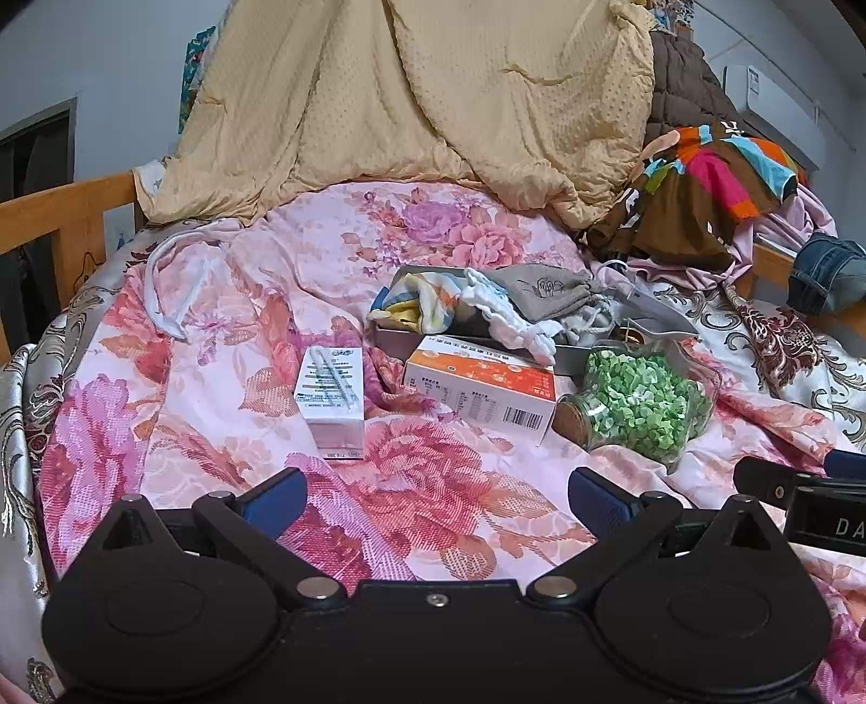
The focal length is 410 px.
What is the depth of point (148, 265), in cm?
28.6
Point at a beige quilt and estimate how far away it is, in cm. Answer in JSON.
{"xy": [524, 101], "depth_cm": 87.0}
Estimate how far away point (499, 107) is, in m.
0.864
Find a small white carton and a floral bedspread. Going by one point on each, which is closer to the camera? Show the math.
Small white carton: at (494, 389), depth ≈ 31.2 cm
Floral bedspread: at (172, 421), depth ≈ 17.5 cm
Comparison: 17.5 < 31.2
Closer to the camera: floral bedspread
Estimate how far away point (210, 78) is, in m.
0.731
